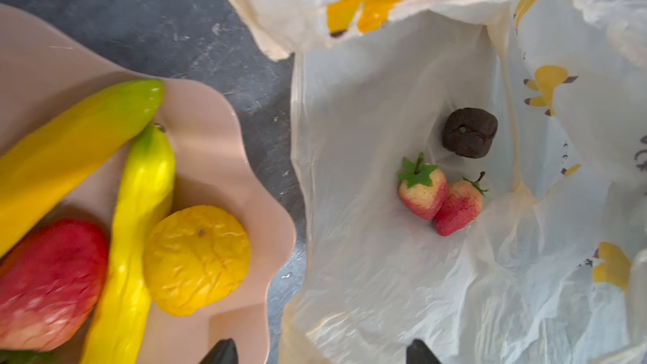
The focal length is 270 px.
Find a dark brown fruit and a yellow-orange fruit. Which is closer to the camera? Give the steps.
Dark brown fruit: pixel (469, 131), depth: about 33.4 cm
Yellow-orange fruit: pixel (196, 259), depth: about 16.2 cm
Depths: 16.2 < 33.4
Answer: yellow-orange fruit
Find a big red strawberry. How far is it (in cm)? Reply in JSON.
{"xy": [39, 283], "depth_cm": 15.5}
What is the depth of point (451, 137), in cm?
35.0
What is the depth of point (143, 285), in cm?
19.3
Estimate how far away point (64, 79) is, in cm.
14.6
